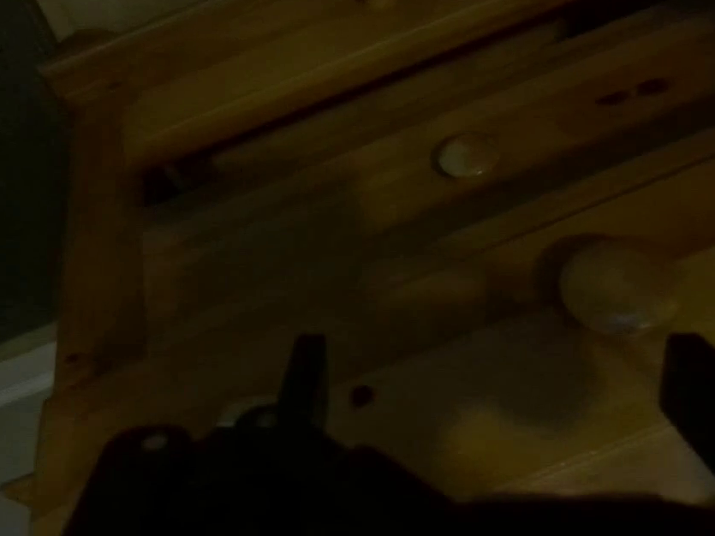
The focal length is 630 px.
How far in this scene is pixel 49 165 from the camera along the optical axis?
2.821 feet

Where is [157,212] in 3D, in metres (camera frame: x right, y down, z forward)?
(-0.174, -0.048, 0.554)

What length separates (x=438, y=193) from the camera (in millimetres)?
453

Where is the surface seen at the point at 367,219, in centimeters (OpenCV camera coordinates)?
(0.8, -3.5, 45.8)

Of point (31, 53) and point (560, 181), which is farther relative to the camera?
point (31, 53)

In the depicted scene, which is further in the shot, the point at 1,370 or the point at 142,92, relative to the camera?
the point at 1,370

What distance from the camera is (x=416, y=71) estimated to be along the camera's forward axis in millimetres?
563

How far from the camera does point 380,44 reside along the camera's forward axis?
546 millimetres

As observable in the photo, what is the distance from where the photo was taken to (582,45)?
0.53m

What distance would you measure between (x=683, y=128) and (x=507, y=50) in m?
0.19

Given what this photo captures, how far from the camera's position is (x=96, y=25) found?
0.77 meters

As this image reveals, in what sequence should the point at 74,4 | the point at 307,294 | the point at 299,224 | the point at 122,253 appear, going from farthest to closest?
the point at 74,4 → the point at 122,253 → the point at 299,224 → the point at 307,294

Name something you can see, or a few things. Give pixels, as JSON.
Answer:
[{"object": "round knob", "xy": [618, 285]}]

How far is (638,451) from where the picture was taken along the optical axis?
20.6 centimetres

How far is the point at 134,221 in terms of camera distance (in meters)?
0.55

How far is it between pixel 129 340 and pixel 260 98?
0.23m

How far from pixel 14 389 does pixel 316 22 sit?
0.84 meters

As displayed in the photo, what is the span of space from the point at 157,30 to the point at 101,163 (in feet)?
0.60
